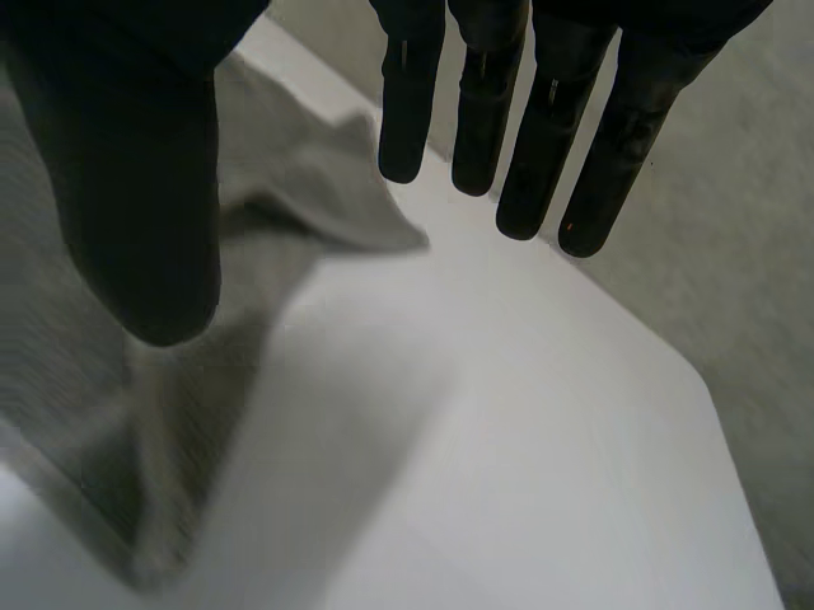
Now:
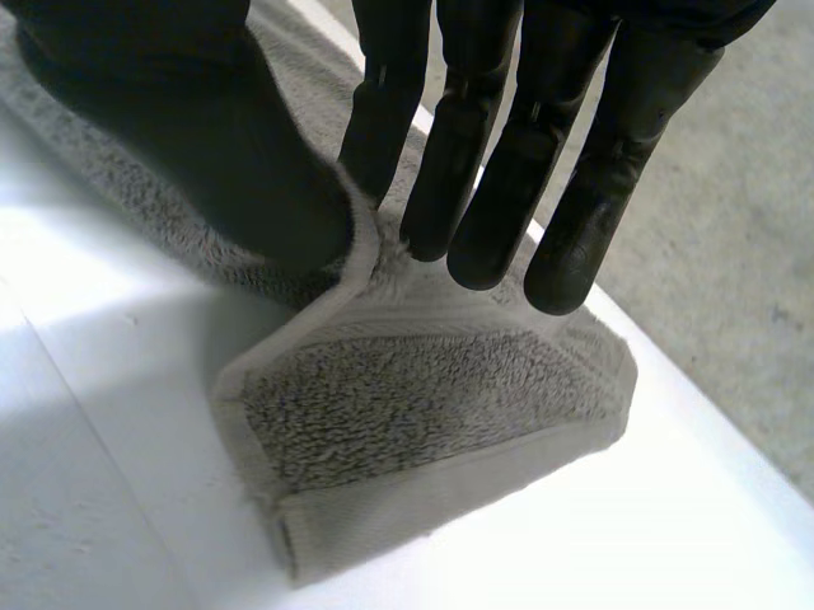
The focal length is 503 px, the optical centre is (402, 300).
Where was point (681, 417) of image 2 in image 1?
[550, 283]
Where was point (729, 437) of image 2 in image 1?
[592, 293]
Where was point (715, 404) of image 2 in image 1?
[585, 271]
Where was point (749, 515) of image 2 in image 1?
[597, 341]
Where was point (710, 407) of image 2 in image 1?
[579, 273]
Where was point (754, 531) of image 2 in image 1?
[600, 350]
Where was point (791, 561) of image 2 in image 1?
[626, 365]
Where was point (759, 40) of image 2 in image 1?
out of view
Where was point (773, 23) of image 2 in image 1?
out of view
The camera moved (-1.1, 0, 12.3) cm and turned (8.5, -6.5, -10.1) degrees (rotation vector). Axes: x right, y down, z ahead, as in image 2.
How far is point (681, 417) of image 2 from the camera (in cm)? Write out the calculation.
In image 1: (550, 283)
Lens distortion: small
With the camera's turn undone = (550, 283) rotated by (-8.5, 6.5, 10.1) degrees = (610, 391)
Parallax in x = 610 - 681 = -71 px
Pixels from centre = 610 - 402 = 208 px
Depth = (focal length * move right - pixels from centre * move ahead) / parallax = (503 * (-1.1) - 208 * 12.3) / (-71) = (-553.3 - 2558.4) / (-71) = -3111.7 / (-71) = 43.8 cm
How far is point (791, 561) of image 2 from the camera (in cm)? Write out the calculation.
In image 1: (626, 365)
Lens distortion: small
With the camera's turn undone = (626, 365) rotated by (-8.5, 6.5, 10.1) degrees = (685, 497)
Parallax in x = 685 - 791 = -106 px
Pixels from centre = 685 - 402 = 283 px
Depth = (focal length * move right - pixels from centre * move ahead) / parallax = (503 * (-1.1) - 283 * 12.3) / (-106) = (-553.3 - 3480.9) / (-106) = -4034.2 / (-106) = 38.1 cm
